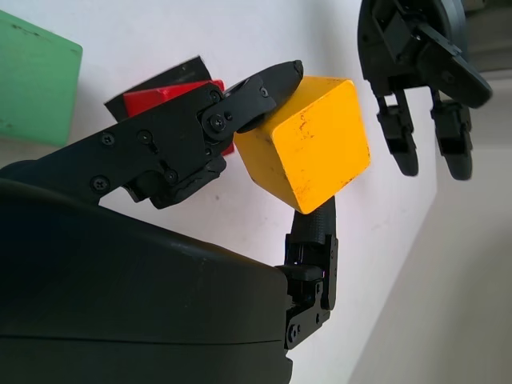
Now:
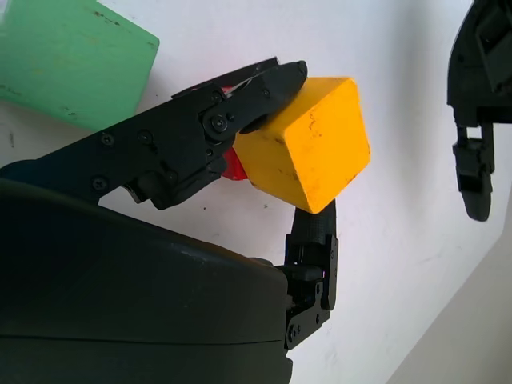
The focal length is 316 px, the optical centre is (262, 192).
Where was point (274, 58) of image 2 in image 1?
[198, 58]
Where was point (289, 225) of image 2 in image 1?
[242, 212]
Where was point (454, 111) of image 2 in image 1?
[371, 84]
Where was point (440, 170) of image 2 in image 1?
[371, 142]
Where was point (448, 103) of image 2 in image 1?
[364, 78]
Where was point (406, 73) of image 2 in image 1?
[322, 58]
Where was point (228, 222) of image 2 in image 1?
[183, 218]
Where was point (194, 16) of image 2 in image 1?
[113, 25]
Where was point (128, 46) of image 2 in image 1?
[51, 55]
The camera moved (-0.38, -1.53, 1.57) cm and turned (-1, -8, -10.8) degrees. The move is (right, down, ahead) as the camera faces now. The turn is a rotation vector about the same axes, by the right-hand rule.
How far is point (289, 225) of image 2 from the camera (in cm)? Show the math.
In image 1: (242, 212)
Lens distortion: small
Without the rotation = (242, 212) rotated by (1, 8, 10.8) degrees = (283, 207)
Disparity in y = 207 - 225 = -18 px
Pixels from centre = 207 - 192 = 15 px
Depth = (focal length * move down - pixels from centre * move ahead) / disparity = (316 * (-1.53) - 15 * 1.57) / (-18) = (-483.48 - 23.55) / (-18) = -507.03 / (-18) = 28.2 cm
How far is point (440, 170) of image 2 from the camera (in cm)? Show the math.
In image 1: (371, 142)
Lens distortion: small
Without the rotation = (371, 142) rotated by (1, 8, 10.8) degrees = (432, 160)
Disparity in y = 160 - 170 = -10 px
Pixels from centre = 160 - 192 = -32 px
Depth = (focal length * move down - pixels from centre * move ahead) / disparity = (316 * (-1.53) - (-32) * 1.57) / (-10) = (-483.48 - (-50.24)) / (-10) = -433.24 / (-10) = 43.3 cm
